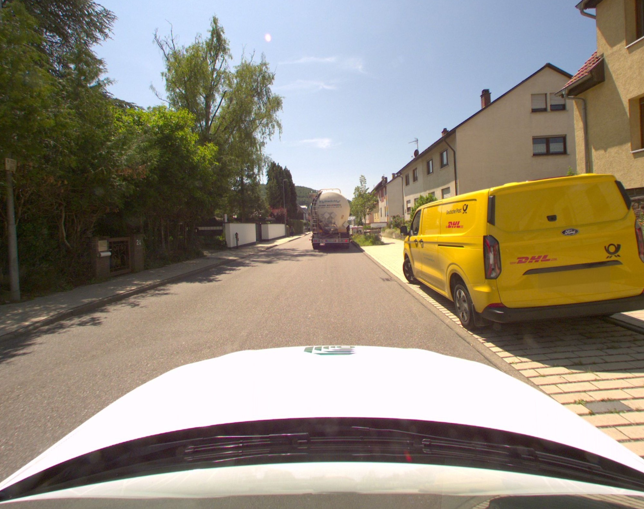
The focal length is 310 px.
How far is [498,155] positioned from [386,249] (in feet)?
32.9

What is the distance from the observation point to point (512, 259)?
3.68 metres

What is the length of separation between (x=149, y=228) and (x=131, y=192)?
8.69ft

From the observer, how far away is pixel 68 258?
8.47 meters

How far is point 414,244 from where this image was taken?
23.0 ft

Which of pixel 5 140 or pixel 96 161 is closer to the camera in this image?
pixel 5 140

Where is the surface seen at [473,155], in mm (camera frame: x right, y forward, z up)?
(10014, 19960, 6450)

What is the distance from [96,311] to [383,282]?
6401 millimetres

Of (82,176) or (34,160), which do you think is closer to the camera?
(34,160)

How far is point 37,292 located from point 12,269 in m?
0.88

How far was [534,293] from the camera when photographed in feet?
12.0

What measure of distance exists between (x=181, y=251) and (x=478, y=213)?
532 inches

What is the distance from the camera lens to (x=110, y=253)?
373 inches

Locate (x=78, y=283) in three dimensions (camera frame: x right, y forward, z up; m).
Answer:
(-6.40, 8.43, -0.74)

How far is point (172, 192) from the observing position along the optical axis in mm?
11896

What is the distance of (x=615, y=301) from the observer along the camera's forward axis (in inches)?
140

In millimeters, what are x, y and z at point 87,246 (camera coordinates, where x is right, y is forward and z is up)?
(-6581, 8904, 248)

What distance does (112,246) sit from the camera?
10.8m

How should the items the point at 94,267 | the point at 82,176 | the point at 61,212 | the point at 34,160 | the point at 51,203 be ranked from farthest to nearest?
the point at 94,267, the point at 82,176, the point at 61,212, the point at 51,203, the point at 34,160

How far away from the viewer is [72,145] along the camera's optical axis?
22.8 ft

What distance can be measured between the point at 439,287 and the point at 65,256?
366 inches

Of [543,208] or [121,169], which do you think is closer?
[543,208]

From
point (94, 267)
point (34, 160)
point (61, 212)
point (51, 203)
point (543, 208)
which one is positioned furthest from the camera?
point (94, 267)
